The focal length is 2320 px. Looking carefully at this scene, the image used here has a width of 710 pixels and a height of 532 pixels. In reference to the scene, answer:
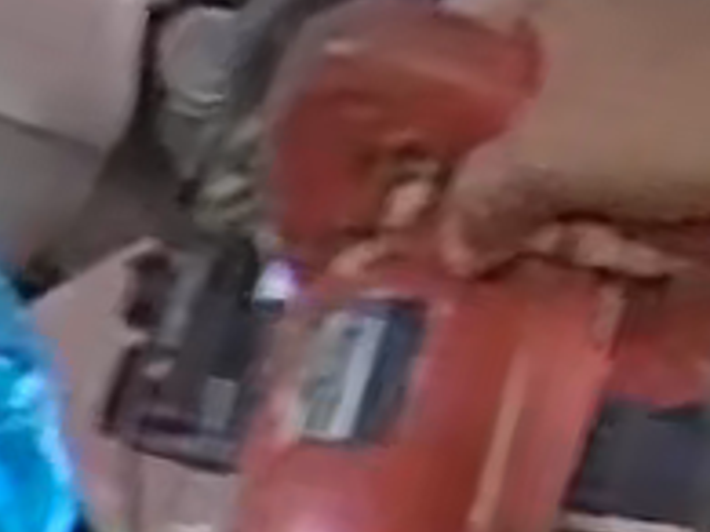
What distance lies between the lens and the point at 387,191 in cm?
66.1

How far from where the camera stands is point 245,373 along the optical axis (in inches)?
31.60

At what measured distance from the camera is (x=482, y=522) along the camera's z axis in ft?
2.00

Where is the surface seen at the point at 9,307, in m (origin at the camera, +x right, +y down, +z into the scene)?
(-0.268, 0.032, 1.790)

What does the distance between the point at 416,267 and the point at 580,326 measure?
5.0 centimetres

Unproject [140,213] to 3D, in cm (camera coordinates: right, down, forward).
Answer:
(-17.5, -4.3, 188.9)

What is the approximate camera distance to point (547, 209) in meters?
0.59

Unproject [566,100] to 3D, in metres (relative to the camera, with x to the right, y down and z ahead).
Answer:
(0.050, -0.040, 0.566)

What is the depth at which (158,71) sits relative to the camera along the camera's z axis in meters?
2.01

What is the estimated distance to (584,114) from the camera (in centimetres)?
56.6

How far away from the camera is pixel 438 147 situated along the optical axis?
2.015 feet

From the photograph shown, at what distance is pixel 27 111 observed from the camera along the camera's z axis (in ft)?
6.82

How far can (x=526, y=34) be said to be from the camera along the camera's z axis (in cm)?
59.7
